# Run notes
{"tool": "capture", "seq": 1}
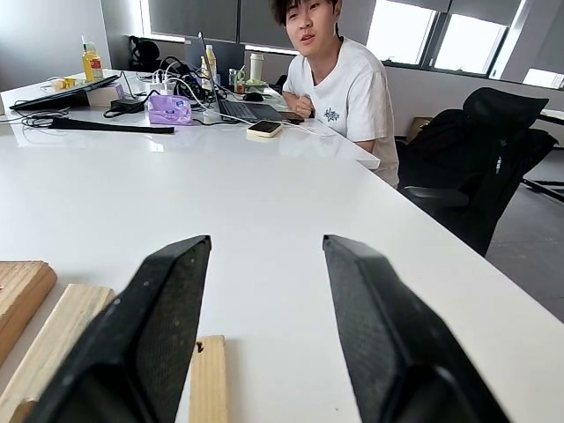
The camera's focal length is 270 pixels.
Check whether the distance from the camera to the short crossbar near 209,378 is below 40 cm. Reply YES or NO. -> YES
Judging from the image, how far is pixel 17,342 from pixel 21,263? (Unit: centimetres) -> 6.7 cm
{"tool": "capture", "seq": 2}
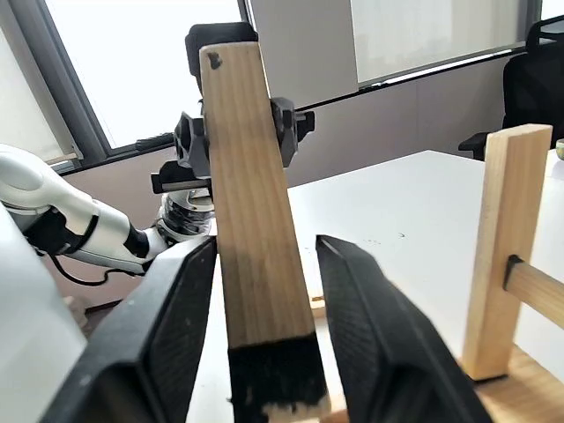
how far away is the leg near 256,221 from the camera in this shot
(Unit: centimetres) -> 11.0 cm
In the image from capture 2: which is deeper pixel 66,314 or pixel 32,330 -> pixel 66,314
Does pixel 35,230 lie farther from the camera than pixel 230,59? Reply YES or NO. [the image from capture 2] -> YES
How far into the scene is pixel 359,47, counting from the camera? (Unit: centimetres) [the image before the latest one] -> 83.6 cm
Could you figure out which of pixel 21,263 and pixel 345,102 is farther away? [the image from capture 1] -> pixel 345,102
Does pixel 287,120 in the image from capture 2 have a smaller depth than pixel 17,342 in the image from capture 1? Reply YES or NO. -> YES
